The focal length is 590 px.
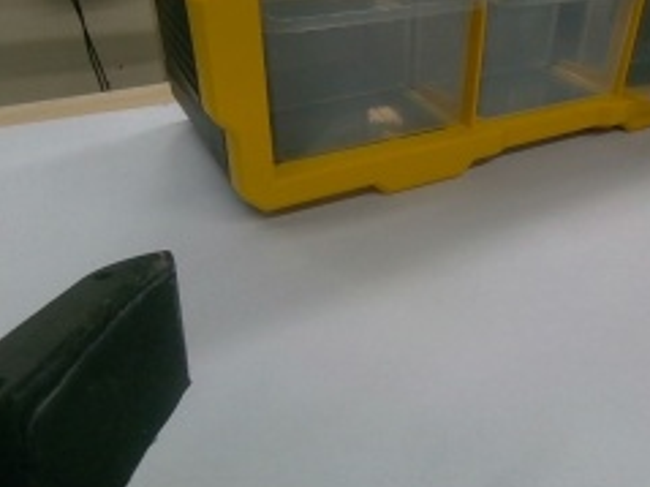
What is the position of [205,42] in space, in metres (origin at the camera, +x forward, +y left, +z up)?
(0.244, 0.047, 0.081)

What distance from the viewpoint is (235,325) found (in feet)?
0.795

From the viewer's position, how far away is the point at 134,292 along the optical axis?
3.29 inches

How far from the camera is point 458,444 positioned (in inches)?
7.45

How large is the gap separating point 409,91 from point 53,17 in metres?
1.516

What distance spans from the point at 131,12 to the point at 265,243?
1.528 m

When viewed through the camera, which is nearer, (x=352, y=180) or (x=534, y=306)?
(x=534, y=306)

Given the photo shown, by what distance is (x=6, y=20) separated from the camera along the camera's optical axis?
1.525 m

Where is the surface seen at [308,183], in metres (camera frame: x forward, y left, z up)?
(0.297, 0.007, 0.030)

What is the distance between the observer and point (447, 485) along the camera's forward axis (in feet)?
0.582

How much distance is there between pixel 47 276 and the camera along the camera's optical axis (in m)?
0.274

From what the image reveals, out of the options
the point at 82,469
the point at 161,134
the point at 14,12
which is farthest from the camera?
the point at 14,12

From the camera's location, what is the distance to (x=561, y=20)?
12.81 inches

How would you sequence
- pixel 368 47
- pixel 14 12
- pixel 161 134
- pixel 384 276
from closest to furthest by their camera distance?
pixel 384 276 < pixel 368 47 < pixel 161 134 < pixel 14 12

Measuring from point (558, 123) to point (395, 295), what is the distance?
180 mm

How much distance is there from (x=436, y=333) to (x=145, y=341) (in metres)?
0.164

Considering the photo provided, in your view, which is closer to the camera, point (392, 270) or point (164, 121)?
point (392, 270)

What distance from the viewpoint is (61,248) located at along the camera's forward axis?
0.291m

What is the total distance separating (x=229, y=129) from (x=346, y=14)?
0.072 m

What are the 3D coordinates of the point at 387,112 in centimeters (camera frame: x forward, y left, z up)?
(31.2, -3.4, 7.0)

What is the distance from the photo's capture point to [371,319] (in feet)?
0.787

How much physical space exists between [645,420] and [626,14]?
0.260m

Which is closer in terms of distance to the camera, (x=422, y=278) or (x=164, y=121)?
(x=422, y=278)
